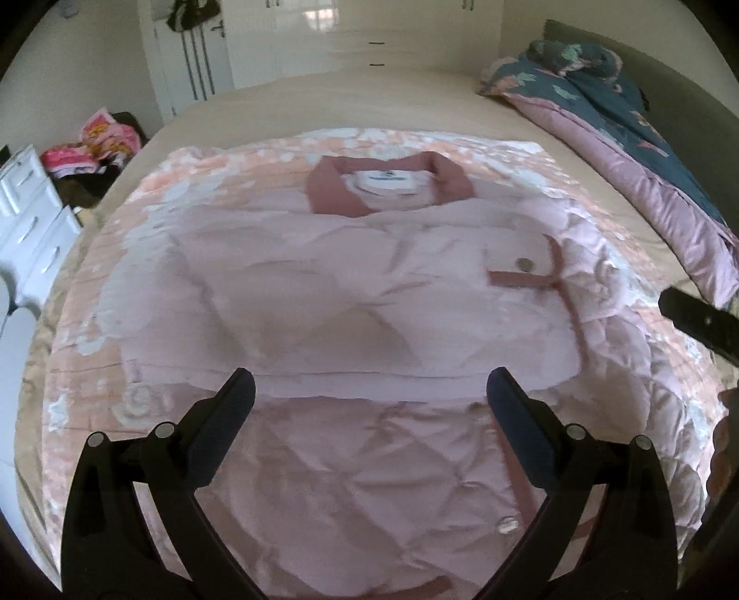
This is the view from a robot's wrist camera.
Distance of point (x=420, y=457) from the lens? A rough figure will do. Spell it out.
Seven inches.
Distance of point (x=525, y=424) from the lens? A rough figure will do. Spell it out.
Three inches.
Distance of point (x=417, y=248) from the lens? A rough figure will do. Spell it out.
Nine inches.
Distance of point (x=220, y=425) from the lens? A rough figure will do. Spell it out.
Three inches.
Distance of point (x=511, y=357) from the lens? A rough figure will do. Spell it out.
Eight inches.
Distance of point (x=175, y=167) from the lens? A rough figure will do. Spell it out.
Seventeen inches.
